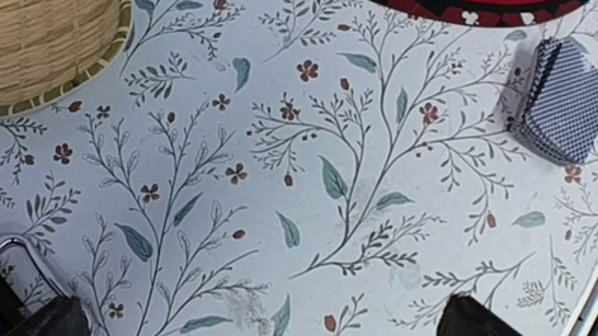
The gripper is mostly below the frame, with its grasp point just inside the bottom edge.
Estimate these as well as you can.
From the fingertips, the distance to the woven bamboo tray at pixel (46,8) comes to 35.0 centimeters.
